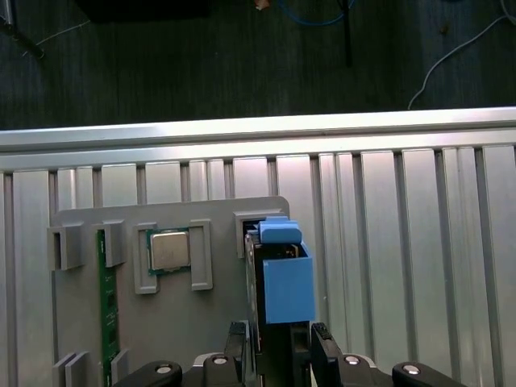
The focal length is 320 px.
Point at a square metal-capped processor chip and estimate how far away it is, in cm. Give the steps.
Location: (169, 251)
Opposite edges: (169, 230), (169, 270)
Size in pixels = 270 - 230 = 40 px
Real size ≈ 3.3 cm
Depth = focal length * real size / size in pixels = 320 * 3.3 / 40 = 26.4 cm
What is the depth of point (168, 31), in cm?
109.4
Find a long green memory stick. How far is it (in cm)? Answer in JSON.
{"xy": [110, 350], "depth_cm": 25.6}
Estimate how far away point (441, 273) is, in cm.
29.4
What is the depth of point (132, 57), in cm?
108.2
